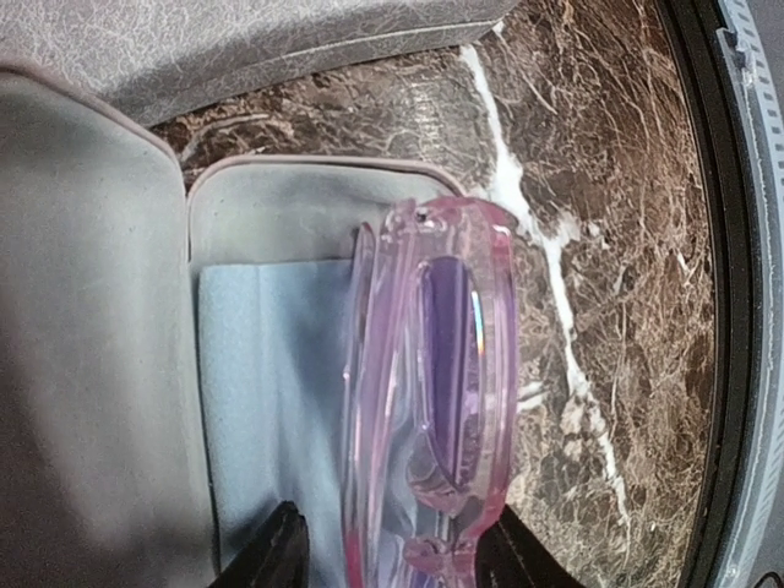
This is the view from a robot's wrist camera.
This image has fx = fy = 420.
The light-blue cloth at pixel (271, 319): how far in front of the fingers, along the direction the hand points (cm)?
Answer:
2.4 cm
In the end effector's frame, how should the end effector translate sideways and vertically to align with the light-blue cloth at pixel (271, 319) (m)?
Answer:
0.029 m to the left, 0.042 m up
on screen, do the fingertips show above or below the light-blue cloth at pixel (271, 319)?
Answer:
Below
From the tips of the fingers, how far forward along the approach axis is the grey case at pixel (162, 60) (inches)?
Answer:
0.6 in
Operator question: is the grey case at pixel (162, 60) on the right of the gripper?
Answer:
No
